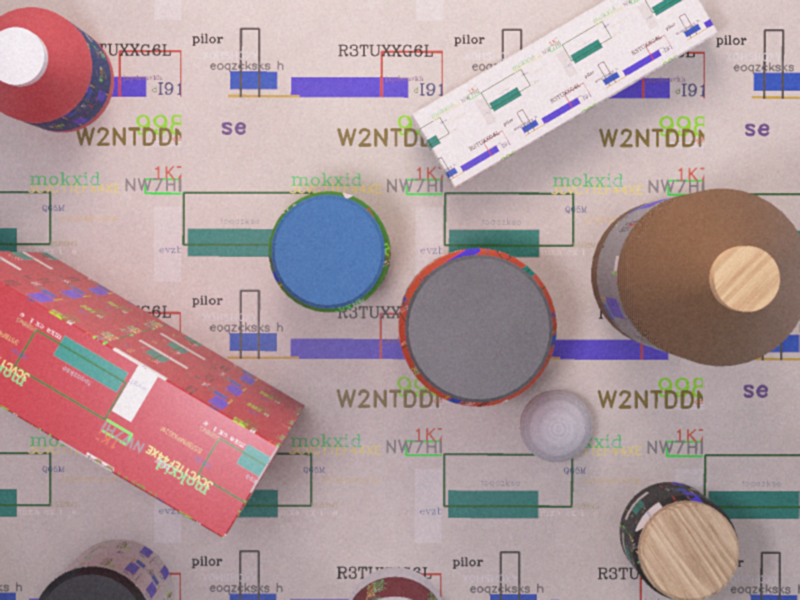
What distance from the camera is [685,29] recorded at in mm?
1262

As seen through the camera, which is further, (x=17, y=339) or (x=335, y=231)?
(x=335, y=231)

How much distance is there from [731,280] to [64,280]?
39.6cm

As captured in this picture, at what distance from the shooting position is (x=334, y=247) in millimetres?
1165

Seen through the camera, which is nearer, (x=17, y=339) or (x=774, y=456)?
(x=17, y=339)

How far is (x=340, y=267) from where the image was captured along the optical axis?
3.822 feet

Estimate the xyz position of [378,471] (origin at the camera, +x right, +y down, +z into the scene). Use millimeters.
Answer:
(-13, 103, 1304)

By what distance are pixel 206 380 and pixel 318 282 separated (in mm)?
89

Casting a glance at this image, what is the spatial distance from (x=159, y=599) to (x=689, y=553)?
0.300 m

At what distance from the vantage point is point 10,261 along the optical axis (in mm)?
1131

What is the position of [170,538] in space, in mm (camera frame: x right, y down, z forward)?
(-138, 144, 1305)

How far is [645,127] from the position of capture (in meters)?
1.300

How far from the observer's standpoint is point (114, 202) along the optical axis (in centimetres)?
130.1

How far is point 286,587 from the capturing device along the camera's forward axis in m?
1.305

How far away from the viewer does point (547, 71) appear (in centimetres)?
126.2

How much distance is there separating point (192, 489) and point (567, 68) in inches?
15.08

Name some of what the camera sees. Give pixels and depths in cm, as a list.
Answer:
- bottle (51,71): 116.5 cm
